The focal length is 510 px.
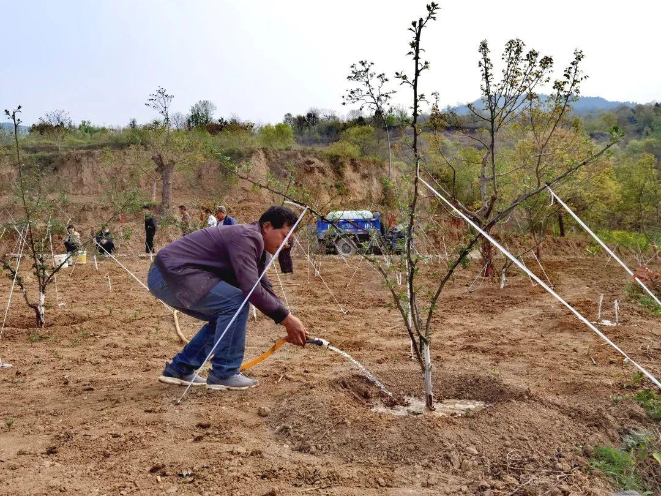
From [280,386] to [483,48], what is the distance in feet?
21.1

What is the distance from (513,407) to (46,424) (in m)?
2.77

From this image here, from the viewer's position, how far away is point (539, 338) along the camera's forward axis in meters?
5.29

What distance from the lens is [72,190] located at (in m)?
22.9

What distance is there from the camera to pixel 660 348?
15.4 feet

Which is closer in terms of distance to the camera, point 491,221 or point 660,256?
point 491,221

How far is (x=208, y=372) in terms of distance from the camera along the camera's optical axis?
389 cm

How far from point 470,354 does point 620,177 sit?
1940cm

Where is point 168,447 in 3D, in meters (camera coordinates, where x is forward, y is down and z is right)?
(2.65, 1.03, -0.84)

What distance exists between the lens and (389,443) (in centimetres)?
269

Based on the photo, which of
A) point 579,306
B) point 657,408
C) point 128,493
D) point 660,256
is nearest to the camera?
point 128,493

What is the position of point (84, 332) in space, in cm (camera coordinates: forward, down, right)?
(551, 91, -264)

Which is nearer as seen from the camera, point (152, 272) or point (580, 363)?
point (152, 272)

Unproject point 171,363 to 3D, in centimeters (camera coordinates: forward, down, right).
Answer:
(372, 83, -115)

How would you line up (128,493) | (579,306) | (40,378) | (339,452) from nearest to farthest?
(128,493) → (339,452) → (40,378) → (579,306)

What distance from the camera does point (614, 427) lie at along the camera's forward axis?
299cm

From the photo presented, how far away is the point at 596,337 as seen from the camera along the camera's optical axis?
5.23 metres

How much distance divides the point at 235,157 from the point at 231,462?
22403 mm

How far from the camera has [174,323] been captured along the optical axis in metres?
5.89

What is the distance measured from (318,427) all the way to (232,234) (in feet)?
4.23

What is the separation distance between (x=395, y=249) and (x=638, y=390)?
1.90 m

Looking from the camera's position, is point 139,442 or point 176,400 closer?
point 139,442

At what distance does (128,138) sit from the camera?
24.6 meters
